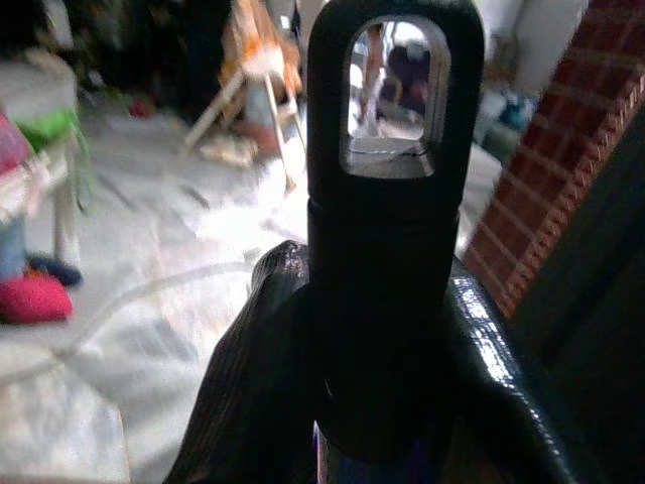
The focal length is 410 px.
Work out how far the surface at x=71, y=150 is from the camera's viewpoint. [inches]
41.8 inches
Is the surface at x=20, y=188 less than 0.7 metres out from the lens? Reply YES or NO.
NO
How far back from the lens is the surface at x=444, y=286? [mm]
64 millimetres
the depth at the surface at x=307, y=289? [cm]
6.6 centimetres
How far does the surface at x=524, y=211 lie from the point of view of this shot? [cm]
66.0 centimetres
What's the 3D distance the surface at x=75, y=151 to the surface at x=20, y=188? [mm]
215 millimetres
